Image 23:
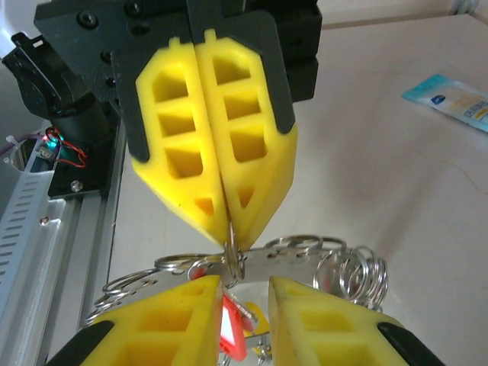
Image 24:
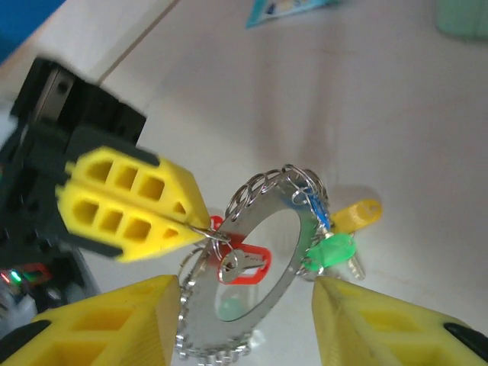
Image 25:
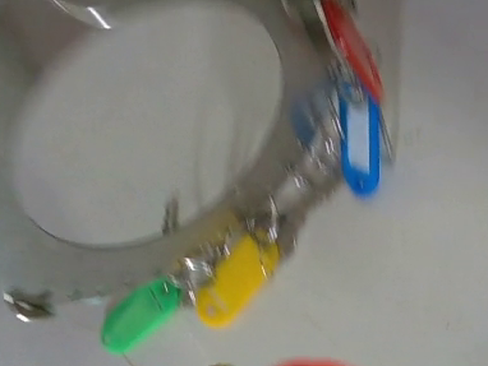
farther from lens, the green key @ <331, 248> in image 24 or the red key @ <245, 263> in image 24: the green key
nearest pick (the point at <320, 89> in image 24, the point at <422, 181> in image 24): the point at <422, 181> in image 24
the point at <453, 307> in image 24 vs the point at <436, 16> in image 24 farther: the point at <436, 16> in image 24
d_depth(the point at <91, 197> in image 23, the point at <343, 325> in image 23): 11.3 in
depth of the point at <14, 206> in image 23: 13.8 in
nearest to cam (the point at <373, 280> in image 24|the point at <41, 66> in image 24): the point at <41, 66> in image 24
